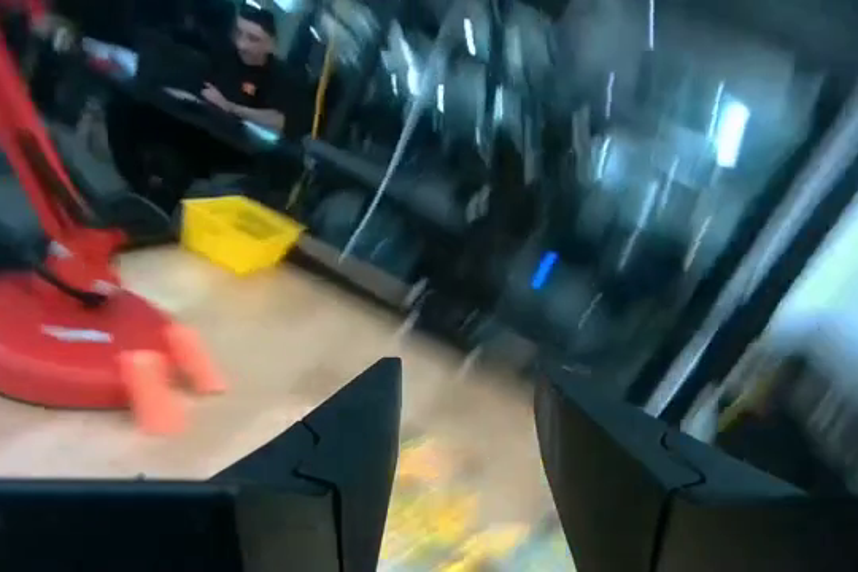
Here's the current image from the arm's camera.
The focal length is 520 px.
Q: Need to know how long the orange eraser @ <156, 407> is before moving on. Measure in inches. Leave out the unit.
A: 2.4
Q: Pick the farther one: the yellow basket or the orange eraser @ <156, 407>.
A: yellow basket
